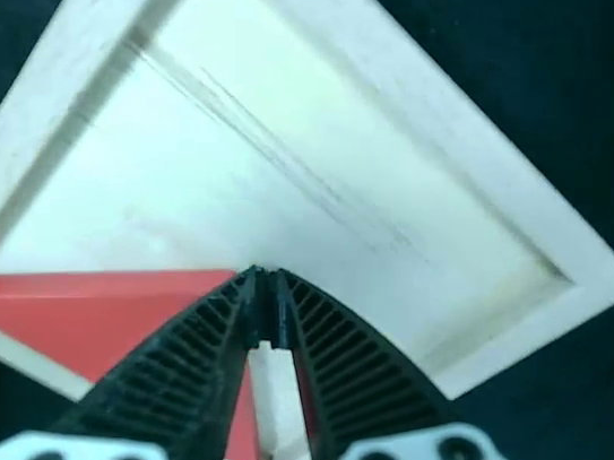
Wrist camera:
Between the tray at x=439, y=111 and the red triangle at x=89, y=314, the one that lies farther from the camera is the red triangle.
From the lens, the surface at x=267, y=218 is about 122 mm away.
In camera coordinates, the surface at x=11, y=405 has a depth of 157 mm.
